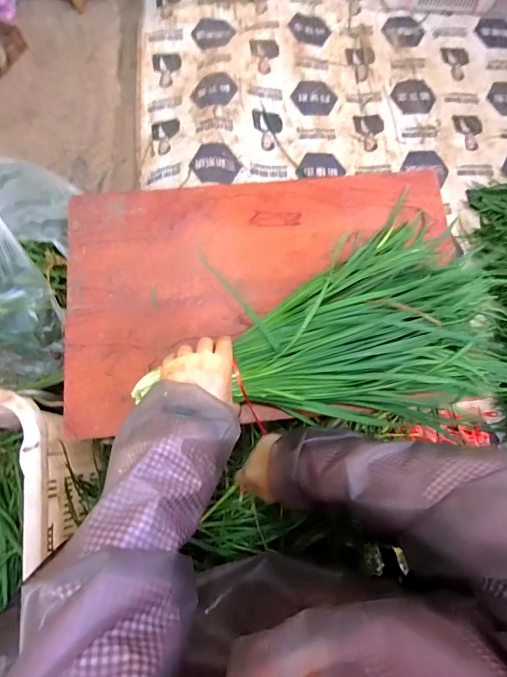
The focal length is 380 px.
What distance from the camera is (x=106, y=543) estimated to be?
31.1 centimetres

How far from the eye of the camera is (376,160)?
3.298 feet

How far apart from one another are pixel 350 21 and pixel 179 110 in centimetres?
55.0

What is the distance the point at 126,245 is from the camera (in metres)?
0.599

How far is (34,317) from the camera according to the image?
0.648 m

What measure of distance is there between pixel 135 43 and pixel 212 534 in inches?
48.65

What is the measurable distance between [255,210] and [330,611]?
0.531m

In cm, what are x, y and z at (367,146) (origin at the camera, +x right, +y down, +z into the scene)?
(29.9, -49.6, 101.7)

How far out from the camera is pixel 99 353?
0.555m

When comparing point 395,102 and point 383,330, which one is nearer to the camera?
point 383,330

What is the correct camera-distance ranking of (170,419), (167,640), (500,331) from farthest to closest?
(500,331)
(170,419)
(167,640)

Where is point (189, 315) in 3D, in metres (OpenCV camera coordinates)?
(-0.095, -0.033, 0.571)

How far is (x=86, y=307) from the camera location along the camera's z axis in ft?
1.870

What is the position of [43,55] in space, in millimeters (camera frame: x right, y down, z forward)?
(-590, -791, 1131)

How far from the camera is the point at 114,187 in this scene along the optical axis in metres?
1.033

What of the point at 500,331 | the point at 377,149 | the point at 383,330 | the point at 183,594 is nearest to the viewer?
the point at 183,594

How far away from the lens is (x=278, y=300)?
56.8 centimetres

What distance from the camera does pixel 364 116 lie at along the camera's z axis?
1039 mm

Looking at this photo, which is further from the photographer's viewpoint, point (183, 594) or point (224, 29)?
point (224, 29)

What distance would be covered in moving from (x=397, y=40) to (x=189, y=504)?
129.9cm

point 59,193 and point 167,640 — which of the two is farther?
point 59,193

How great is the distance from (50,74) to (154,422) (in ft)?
3.872

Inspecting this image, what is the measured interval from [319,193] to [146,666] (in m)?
0.610
